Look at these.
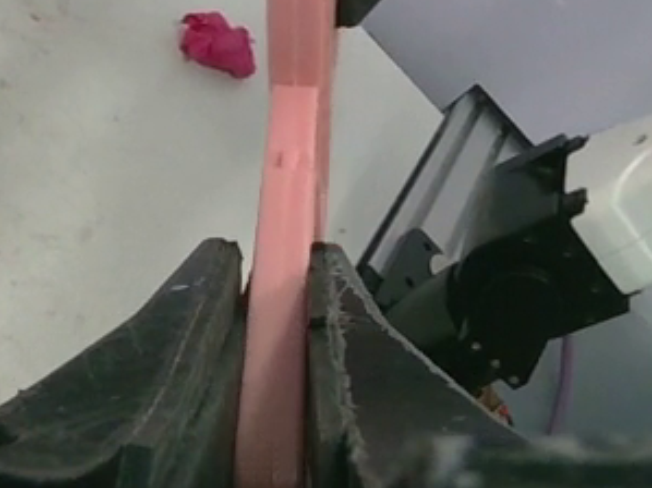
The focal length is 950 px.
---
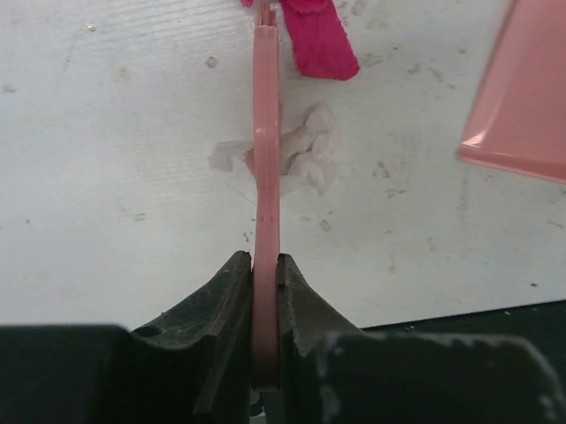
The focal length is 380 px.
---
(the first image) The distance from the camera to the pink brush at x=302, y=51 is 151 millimeters.
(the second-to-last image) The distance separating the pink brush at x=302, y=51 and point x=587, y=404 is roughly 537 millimeters.
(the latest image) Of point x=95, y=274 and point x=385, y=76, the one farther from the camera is point x=95, y=274.
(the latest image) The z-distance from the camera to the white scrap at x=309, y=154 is 279 millimeters.
